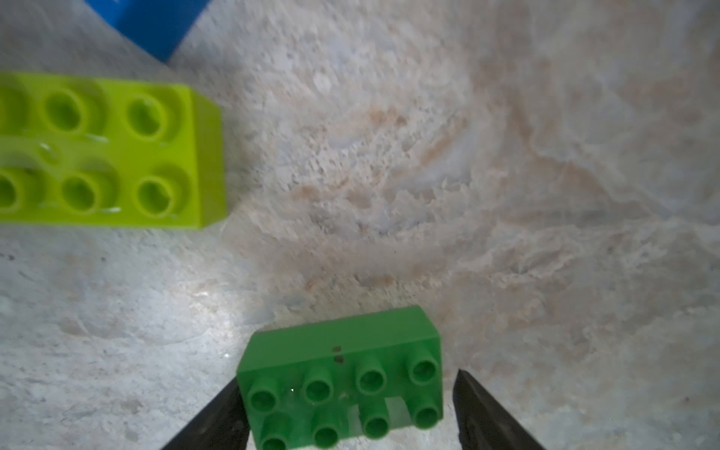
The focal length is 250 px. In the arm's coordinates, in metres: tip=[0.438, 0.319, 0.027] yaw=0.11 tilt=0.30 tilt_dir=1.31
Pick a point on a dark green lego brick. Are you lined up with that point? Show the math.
Dark green lego brick: at (333, 380)
Spot straight below the gripper: (351, 381)
Gap right in the picture ≈ -0.007 m
Gap up in the picture ≈ 0.013 m
Picture right, in the arm's axes = (cos(yaw), sin(yaw)) = (cos(0.11), sin(0.11)) = (0.994, 0.110)
Picture up, in the arm's axes = (-sin(yaw), cos(yaw)) = (-0.110, 0.994)
Move = gap right × picture right + gap up × picture up = -0.007 × (0.994, 0.110) + 0.013 × (-0.110, 0.994) = (-0.008, 0.012) m
New position = tip + move = (0.438, 0.319) + (-0.008, 0.012) = (0.430, 0.331) m
Length of the move = √((-0.008)² + 0.012²) = 0.014 m
Lined up (within 0.02 m)? 0.014 < 0.02, so yes
